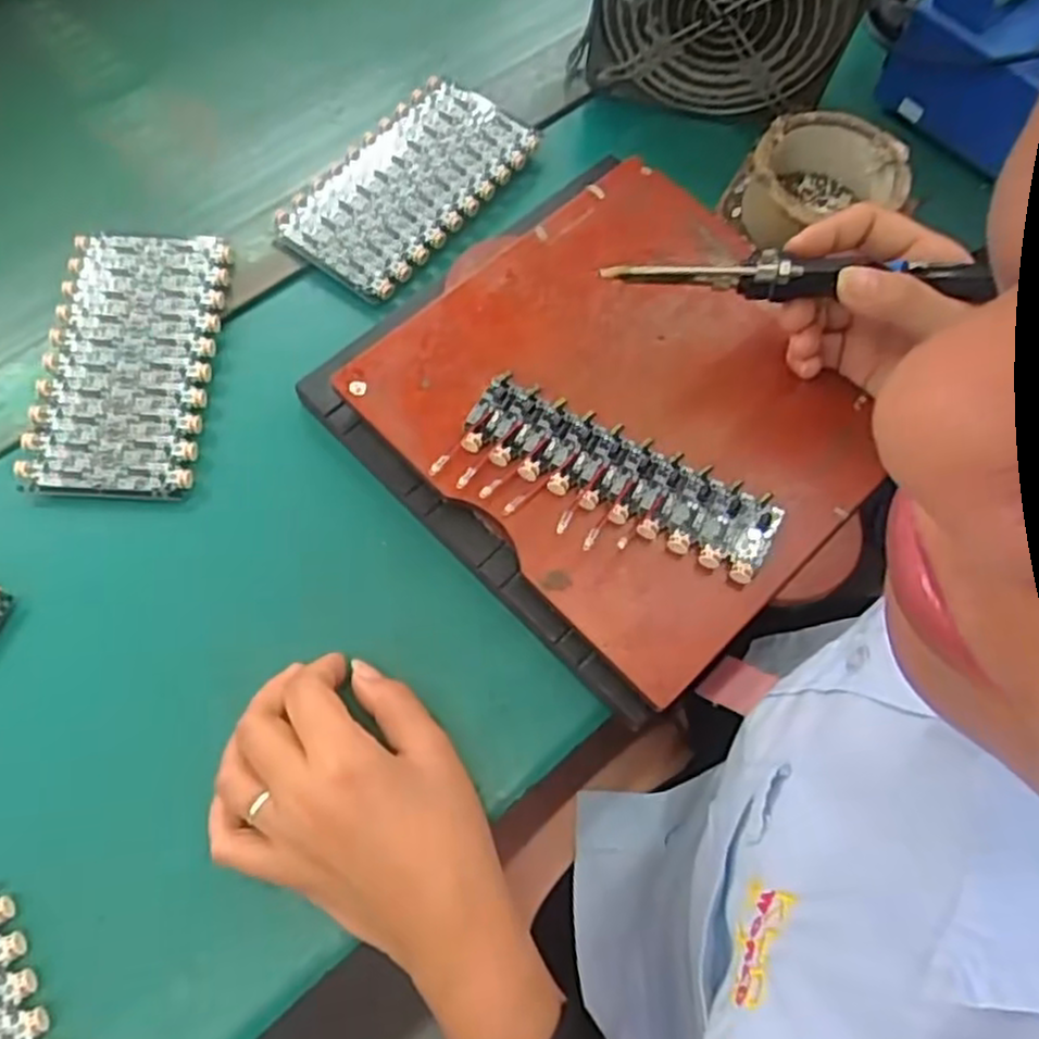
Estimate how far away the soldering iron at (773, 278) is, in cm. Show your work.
Edges: (599, 276), (993, 276)
Real size across the line of sight ≈ 17.9 cm
Size in pixels = 993 - 599 = 394 px
Focal length ≈ 830 px
Distance = focal length · real size / size in pixels = 830 · 17.9 / 394 = 37.7 cm
